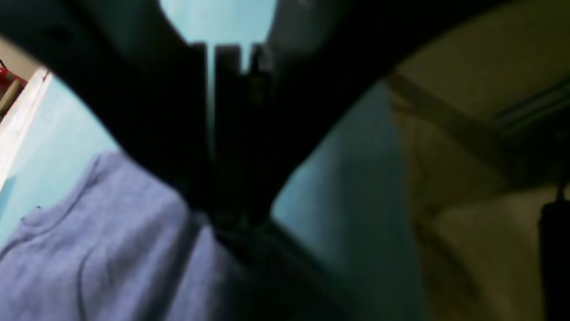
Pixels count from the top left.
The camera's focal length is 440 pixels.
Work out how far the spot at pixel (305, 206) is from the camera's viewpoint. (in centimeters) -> I'd say 15.9 centimeters.
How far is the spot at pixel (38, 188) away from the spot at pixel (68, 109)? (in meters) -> Roughly 0.138 meters in a straight line.
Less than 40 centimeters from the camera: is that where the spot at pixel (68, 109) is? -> No
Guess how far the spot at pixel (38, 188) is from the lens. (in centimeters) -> 48.0 centimeters.
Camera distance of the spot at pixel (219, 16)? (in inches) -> That's 11.9 inches.
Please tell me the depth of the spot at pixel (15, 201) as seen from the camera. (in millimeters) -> Depth: 548 millimeters.
